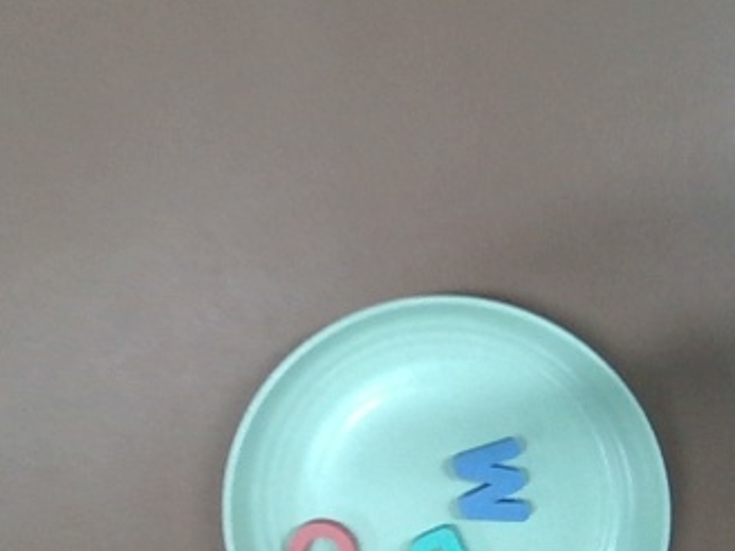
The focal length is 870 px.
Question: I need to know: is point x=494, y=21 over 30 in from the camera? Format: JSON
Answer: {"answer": false}

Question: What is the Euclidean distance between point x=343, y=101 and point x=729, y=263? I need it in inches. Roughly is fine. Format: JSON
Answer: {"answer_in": 8}

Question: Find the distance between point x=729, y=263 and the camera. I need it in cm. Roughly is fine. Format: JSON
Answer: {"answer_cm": 40}

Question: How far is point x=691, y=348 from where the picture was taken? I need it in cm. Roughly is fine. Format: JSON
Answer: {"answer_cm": 40}

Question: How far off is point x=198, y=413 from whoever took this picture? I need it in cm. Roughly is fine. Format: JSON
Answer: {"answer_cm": 42}

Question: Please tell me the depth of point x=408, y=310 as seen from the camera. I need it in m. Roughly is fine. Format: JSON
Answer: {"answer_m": 0.39}

